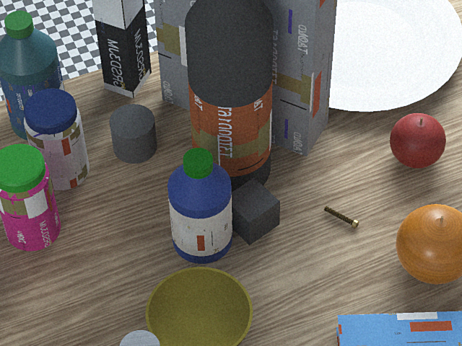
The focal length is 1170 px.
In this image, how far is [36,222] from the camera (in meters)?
1.227

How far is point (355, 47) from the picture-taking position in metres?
1.445

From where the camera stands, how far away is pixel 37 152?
1.200 meters

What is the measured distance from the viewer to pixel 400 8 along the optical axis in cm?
148.3

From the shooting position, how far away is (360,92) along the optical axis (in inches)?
54.91

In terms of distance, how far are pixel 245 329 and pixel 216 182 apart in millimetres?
152

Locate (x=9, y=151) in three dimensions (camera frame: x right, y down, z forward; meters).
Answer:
(-0.228, -0.022, 1.201)

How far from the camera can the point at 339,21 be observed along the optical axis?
4.835 feet

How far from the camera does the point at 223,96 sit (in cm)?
117.6

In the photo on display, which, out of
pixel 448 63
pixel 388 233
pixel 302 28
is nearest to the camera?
pixel 302 28

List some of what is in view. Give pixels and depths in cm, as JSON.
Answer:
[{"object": "bolt", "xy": [342, 217], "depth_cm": 128.5}, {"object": "jar", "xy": [58, 136], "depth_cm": 124.4}]

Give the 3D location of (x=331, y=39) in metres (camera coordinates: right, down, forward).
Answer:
(0.108, -0.144, 1.255)

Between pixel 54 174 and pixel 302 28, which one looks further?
pixel 54 174

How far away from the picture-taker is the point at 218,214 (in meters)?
1.196

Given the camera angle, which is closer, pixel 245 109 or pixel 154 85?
pixel 245 109

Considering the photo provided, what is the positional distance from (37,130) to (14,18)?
126 millimetres

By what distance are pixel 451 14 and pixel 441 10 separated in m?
0.016

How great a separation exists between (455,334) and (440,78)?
351 mm
